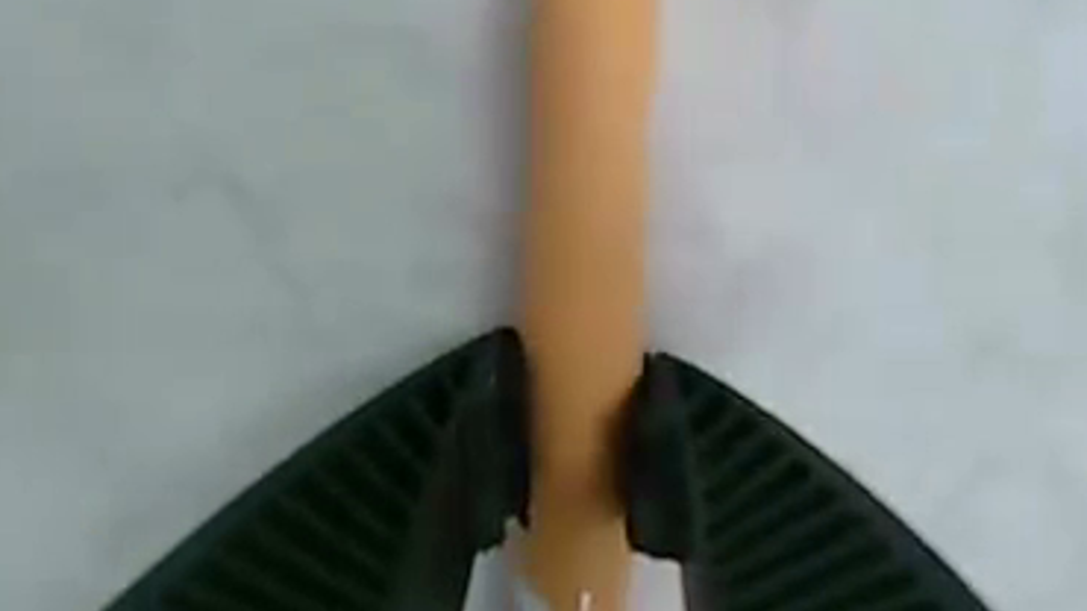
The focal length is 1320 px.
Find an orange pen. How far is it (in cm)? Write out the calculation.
Position in the image: (591, 104)
Edges: (520, 333), (644, 339)
Size in the image = √((644 - 520)² + (339 - 333)²) = 124 px
Physical size ≈ 1.2 cm
Distance from the camera = focal length × physical size / size in the image = 1320 × 1.2 / 124 = 12.8 cm
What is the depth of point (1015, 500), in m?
0.137
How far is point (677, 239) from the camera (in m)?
0.132
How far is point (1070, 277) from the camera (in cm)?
13.3
